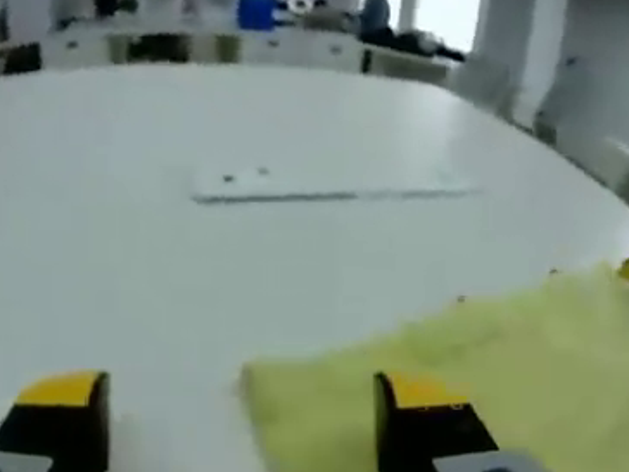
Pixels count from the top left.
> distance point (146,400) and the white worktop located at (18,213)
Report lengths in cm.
18.3 centimeters
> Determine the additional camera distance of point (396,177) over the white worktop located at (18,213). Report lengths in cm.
15.4 centimeters
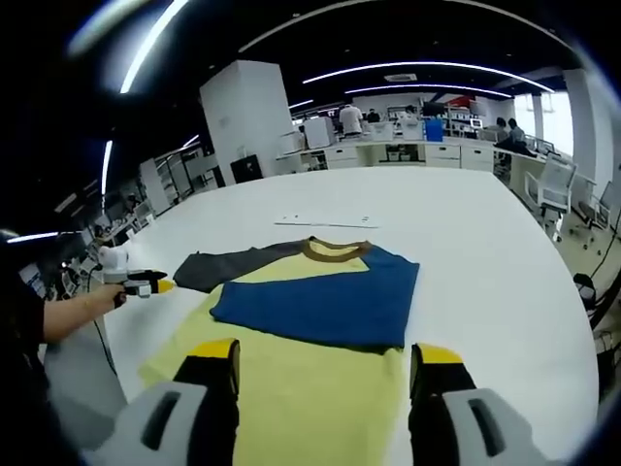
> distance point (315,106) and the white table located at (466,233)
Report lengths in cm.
657.4 centimeters
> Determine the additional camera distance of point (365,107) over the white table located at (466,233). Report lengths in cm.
477.2 centimeters
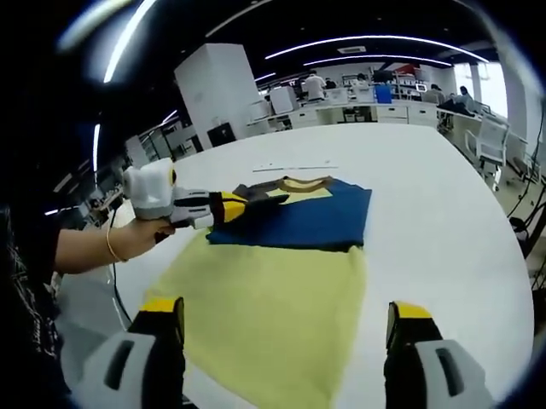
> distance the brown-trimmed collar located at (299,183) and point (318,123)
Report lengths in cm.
206.2 centimeters
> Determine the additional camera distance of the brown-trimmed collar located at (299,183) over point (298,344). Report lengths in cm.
26.9 centimeters
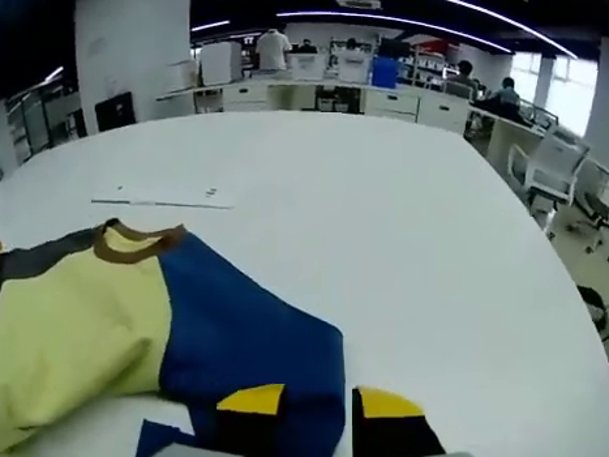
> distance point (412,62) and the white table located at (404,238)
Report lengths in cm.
576.9 centimeters
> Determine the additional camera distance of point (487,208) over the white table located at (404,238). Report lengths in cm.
6.4 centimeters
